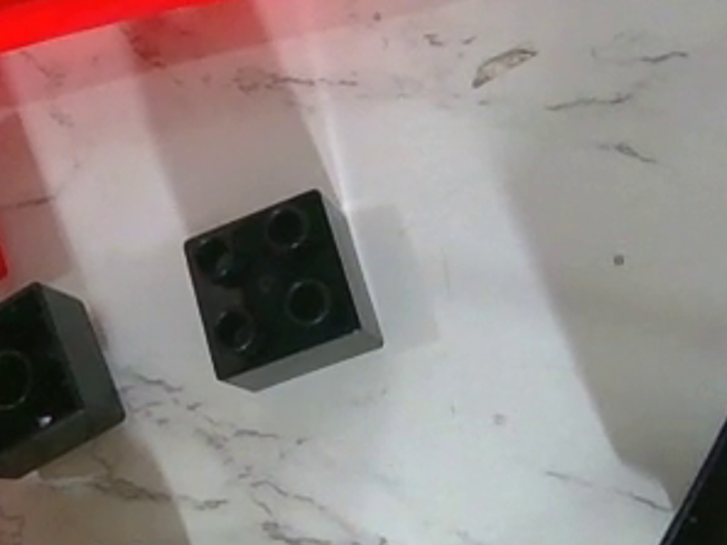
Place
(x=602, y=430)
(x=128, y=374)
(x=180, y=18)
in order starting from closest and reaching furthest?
1. (x=602, y=430)
2. (x=128, y=374)
3. (x=180, y=18)

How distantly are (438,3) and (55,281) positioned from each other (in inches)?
4.39

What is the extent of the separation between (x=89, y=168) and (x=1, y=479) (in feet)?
0.256

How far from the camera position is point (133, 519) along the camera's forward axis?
210mm

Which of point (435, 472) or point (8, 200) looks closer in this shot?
point (435, 472)

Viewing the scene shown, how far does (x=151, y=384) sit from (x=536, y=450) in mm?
86

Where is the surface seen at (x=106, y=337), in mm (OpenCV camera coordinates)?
(-60, 15, 223)

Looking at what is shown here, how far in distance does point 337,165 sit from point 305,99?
1.9 cm

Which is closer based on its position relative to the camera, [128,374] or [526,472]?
[526,472]

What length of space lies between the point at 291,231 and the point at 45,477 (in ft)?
0.277

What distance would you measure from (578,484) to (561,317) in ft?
0.108

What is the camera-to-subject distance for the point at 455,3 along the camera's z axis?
220mm

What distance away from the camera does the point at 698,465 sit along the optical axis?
0.602ft

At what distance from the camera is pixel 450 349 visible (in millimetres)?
201

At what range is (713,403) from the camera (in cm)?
18.5

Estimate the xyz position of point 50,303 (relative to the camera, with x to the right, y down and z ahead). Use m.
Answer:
(-0.067, 0.007, 0.202)

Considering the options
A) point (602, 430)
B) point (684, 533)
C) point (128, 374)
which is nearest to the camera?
point (684, 533)

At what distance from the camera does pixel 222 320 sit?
0.191 m

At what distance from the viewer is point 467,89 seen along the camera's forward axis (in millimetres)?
214

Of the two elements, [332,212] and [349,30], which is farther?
[349,30]

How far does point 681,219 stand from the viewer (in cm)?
19.6

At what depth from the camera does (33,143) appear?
242 mm

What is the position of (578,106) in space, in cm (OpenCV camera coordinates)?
(4.5, -3.5, 20.7)
